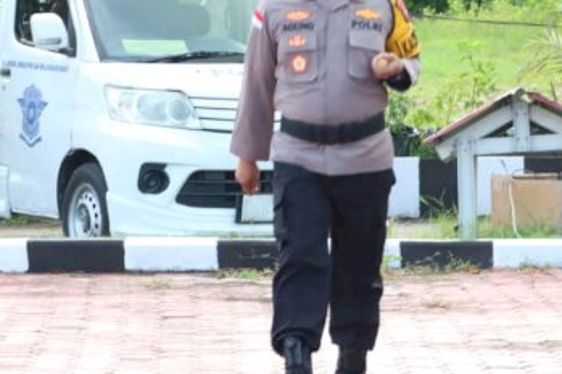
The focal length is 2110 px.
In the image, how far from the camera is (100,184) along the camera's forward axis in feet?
40.3

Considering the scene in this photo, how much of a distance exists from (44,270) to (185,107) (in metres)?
1.22

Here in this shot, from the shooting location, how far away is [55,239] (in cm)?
1197

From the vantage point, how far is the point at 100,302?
10.9 m

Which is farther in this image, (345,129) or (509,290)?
(509,290)

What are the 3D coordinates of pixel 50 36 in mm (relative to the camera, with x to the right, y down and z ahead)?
(-1331, -871, 12231)

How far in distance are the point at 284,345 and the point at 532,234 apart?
194 inches

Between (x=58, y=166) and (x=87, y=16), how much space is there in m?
0.91

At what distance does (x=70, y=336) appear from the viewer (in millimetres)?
9852

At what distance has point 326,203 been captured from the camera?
7807 mm

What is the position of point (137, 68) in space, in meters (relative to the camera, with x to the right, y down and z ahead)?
(-0.83, -0.69, 12.29)

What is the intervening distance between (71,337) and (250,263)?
2.35 metres

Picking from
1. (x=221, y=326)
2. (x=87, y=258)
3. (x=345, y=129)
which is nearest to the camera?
(x=345, y=129)

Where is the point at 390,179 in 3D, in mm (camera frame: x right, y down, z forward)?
(411, -27, 7907)

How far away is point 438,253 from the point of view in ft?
39.3

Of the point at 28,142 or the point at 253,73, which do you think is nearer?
the point at 253,73

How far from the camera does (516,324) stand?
10.0m

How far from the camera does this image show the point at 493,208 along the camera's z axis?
41.3 ft

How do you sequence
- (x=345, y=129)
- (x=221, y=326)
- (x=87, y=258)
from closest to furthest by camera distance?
(x=345, y=129) → (x=221, y=326) → (x=87, y=258)

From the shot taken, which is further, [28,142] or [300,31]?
[28,142]

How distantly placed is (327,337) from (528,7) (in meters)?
24.4

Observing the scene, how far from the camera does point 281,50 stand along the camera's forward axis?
7.82m

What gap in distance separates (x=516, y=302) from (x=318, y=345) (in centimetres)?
315
